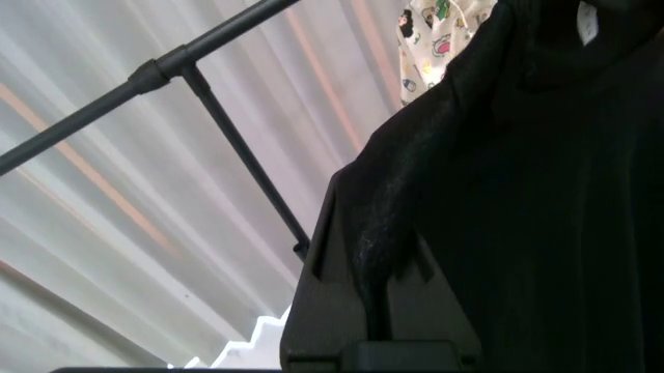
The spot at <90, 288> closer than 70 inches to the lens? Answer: yes
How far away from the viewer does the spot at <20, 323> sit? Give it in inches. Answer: 45
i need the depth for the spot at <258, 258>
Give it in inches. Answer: 52
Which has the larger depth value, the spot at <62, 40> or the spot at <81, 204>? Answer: spot at <81, 204>
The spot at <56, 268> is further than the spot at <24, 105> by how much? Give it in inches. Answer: 9
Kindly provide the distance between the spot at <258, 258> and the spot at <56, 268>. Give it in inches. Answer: 26
